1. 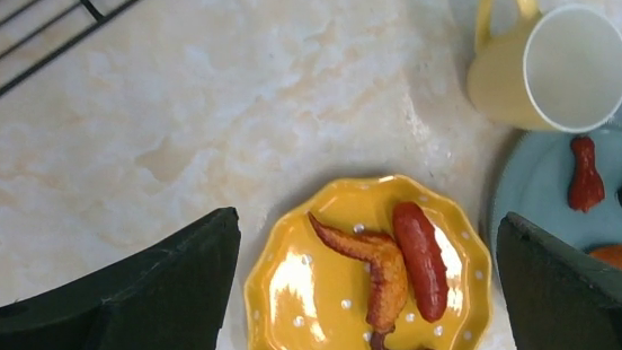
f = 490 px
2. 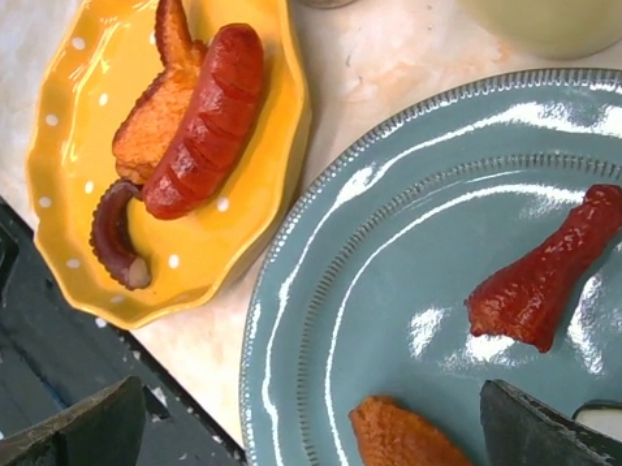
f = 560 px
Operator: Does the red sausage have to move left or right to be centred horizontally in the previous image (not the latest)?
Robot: left
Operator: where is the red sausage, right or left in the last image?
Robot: left
